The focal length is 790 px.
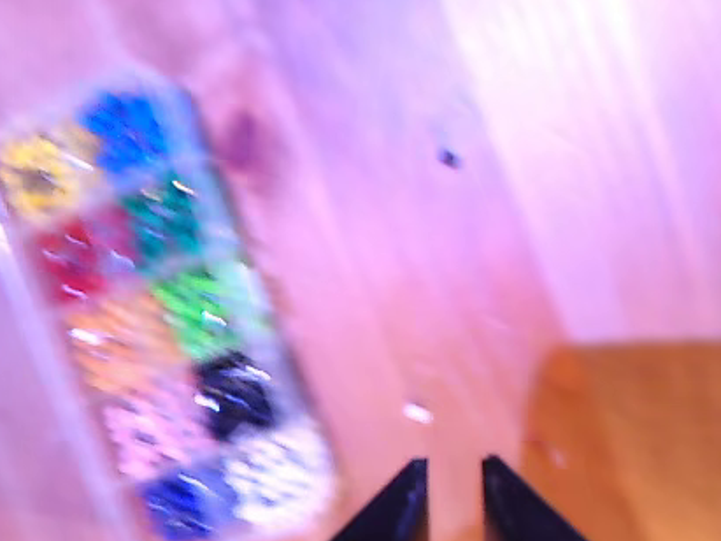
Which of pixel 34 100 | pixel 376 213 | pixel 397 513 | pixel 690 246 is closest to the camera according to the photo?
pixel 397 513

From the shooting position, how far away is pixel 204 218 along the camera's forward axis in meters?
0.214

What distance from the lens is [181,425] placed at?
226 millimetres

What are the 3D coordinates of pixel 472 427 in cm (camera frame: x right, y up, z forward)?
(3.0, -4.2, 20.7)

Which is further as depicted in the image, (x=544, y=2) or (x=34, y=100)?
(x=34, y=100)

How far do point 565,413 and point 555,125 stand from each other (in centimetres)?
7.3

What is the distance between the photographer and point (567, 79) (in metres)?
0.190

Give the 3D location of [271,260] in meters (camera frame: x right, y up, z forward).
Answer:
(-0.024, 0.003, 0.221)

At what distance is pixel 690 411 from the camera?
0.619 ft

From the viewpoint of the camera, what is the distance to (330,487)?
0.217 metres

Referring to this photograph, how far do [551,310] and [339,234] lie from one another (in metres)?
0.060

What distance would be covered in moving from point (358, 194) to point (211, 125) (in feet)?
0.149

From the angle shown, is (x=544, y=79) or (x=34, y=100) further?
(x=34, y=100)

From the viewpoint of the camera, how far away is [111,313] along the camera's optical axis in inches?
8.98

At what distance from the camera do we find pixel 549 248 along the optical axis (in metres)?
0.196

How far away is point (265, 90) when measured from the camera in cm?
21.6

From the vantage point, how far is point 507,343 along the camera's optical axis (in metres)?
0.202

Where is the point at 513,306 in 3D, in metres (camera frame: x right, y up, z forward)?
(0.039, -0.009, 0.201)

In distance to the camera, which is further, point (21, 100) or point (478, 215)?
point (21, 100)

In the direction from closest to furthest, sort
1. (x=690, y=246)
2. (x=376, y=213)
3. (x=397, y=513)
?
(x=397, y=513), (x=690, y=246), (x=376, y=213)

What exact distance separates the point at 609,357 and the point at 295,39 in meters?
0.115

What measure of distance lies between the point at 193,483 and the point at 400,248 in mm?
89

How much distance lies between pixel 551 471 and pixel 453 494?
28 mm
